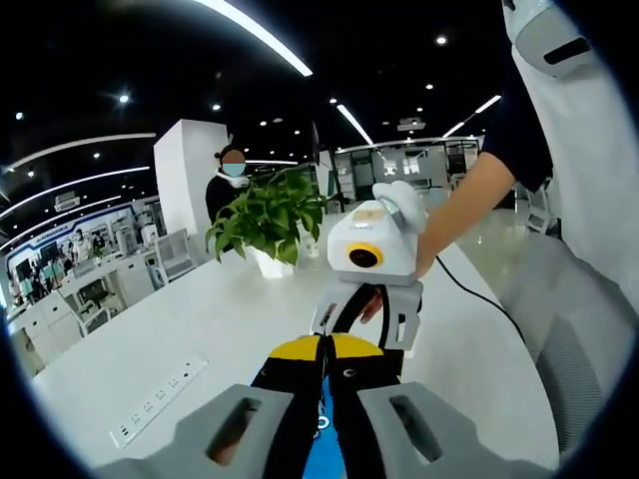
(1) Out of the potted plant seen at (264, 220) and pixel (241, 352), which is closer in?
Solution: Pixel (241, 352)
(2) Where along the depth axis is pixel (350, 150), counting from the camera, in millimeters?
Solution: Approx. 5309 mm
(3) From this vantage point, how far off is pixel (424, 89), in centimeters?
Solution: Approx. 300.4 cm
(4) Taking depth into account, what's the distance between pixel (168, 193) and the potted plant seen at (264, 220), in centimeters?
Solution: Approx. 327.0 cm
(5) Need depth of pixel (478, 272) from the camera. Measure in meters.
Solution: Approx. 0.446 m
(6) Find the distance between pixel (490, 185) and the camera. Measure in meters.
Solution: Approx. 0.204 m
